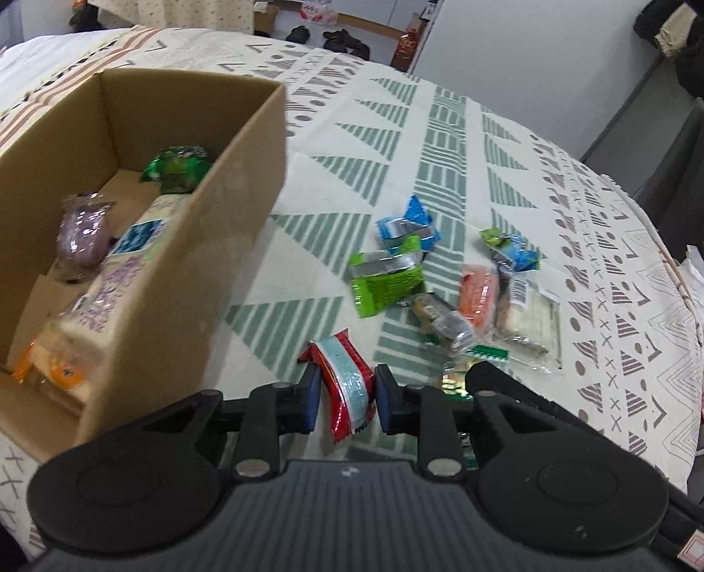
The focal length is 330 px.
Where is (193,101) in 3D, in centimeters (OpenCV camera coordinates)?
(-9.4, -11.6, 15.8)

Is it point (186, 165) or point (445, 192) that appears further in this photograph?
point (445, 192)

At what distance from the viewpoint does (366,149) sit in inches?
11.84

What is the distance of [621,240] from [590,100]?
1.194 metres

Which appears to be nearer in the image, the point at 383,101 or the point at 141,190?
the point at 141,190

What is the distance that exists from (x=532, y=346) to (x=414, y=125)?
11.41 inches

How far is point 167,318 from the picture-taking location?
9.4 cm

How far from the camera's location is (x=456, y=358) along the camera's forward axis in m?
0.181

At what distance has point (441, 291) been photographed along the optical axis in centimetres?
23.0

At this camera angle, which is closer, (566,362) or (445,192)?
(566,362)

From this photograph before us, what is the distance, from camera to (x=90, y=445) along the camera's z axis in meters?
0.053

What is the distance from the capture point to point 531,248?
287mm

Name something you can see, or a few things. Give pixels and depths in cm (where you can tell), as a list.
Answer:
- cardboard box (211, 247): 11.9 cm
- orange-marked pack (53, 370)
- patterned tablecloth (440, 132): 36.2 cm
- purple wrapped snack (84, 233): 14.8 cm
- red snack packet (346, 387): 12.8 cm
- long pale bread pack (128, 273): 12.3 cm

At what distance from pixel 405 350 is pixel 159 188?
18.8 cm

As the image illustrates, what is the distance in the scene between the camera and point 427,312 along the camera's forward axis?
0.196m

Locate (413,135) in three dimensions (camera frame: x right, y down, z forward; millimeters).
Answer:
(75, -182, 342)

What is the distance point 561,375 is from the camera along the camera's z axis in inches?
8.56

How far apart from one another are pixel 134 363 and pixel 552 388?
25.9 centimetres
